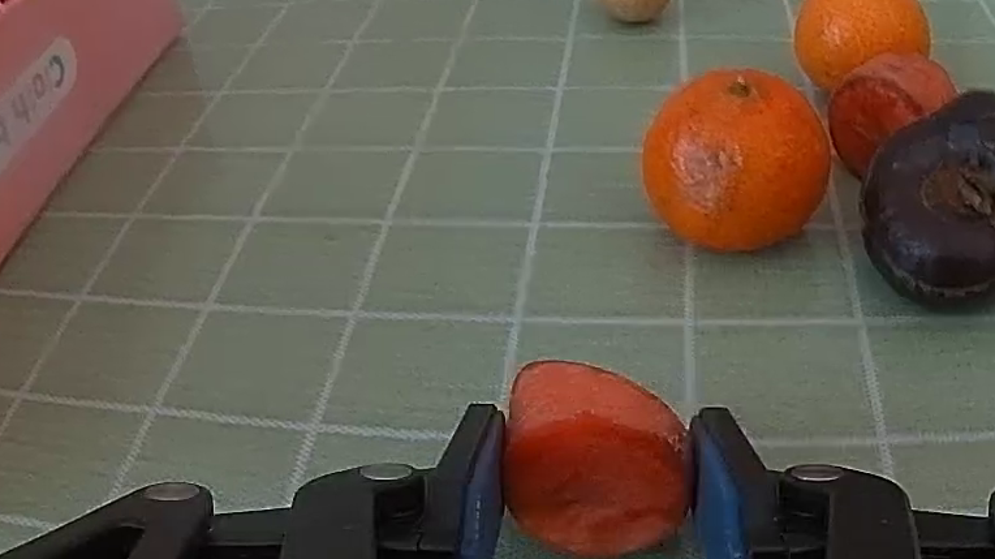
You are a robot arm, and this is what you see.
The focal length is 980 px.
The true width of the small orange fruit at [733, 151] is 4.1 centimetres.
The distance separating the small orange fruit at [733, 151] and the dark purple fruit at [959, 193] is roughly 5.0 centimetres.
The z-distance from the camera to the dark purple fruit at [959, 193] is 19.8 centimetres.
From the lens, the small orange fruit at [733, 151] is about 20.3 centimetres away.
